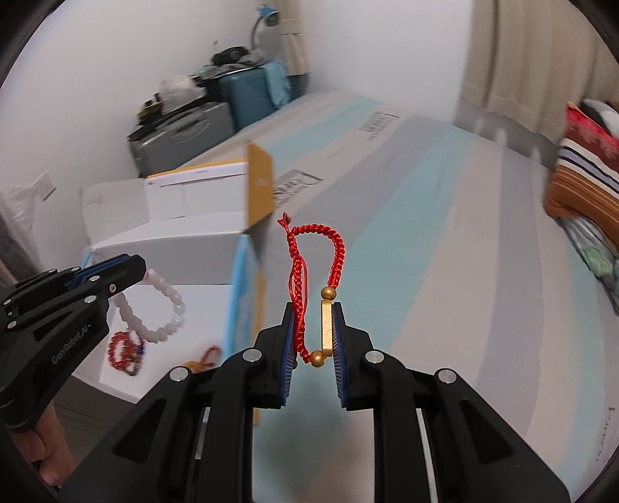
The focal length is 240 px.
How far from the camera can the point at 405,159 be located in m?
0.68

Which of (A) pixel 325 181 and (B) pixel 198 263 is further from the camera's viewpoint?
(A) pixel 325 181

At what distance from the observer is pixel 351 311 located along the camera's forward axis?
13.90 inches

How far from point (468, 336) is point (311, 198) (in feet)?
1.43

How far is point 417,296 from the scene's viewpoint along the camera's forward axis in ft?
1.20

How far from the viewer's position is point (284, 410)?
0.853ft

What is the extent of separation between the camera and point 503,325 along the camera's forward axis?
1.017ft

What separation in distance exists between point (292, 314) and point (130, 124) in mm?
1165

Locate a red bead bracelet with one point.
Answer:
[124,350]

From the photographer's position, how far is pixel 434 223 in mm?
487

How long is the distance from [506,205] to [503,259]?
0.25 meters

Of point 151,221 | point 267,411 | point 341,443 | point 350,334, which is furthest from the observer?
point 151,221

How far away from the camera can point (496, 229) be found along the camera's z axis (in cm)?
47.5

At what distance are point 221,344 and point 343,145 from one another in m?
0.70

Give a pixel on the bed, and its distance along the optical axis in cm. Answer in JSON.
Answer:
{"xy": [445, 252], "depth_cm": 43.0}

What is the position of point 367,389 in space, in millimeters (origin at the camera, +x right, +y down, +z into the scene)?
(16, 42, 64)

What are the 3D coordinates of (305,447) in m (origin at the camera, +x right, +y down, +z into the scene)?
(-0.013, 0.244, 0.226)

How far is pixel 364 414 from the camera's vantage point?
252 millimetres

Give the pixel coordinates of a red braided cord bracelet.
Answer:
(317,240)

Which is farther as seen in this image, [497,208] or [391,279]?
[497,208]

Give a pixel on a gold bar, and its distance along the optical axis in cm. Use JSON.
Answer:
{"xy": [327, 323], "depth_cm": 11.5}
